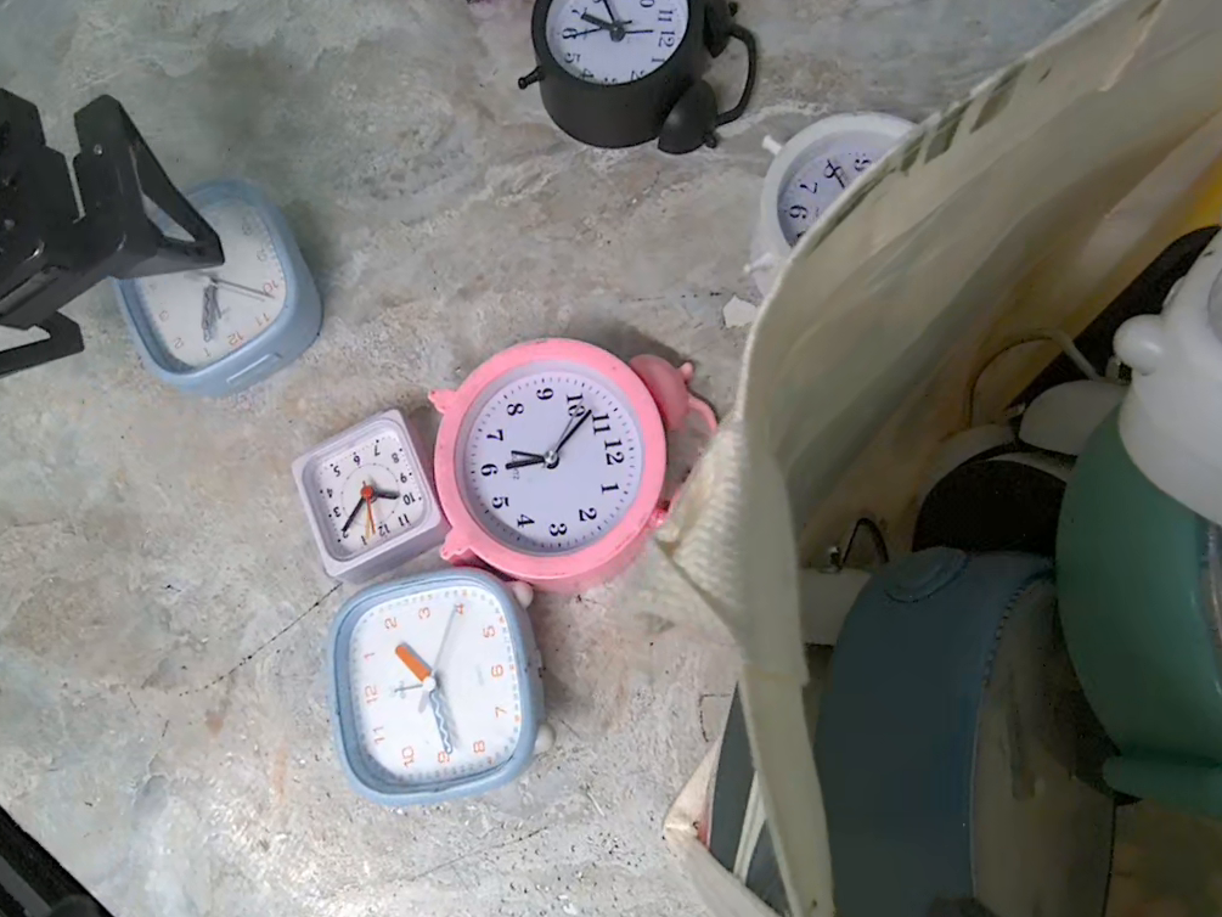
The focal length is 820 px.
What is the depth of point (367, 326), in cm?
44.2
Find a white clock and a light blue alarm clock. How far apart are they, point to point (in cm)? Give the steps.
White clock: pixel (366, 491), depth: about 39.6 cm
Light blue alarm clock: pixel (227, 324), depth: about 42.8 cm
Gap across the image: about 11.2 cm
Depth gap = 42.8 - 39.6 = 3.2 cm
Distance = sqrt(gap across the image^2 + depth gap^2) = sqrt(11.2^2 + 3.2^2) = 11.6 cm
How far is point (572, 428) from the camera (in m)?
0.38
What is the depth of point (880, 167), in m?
0.15
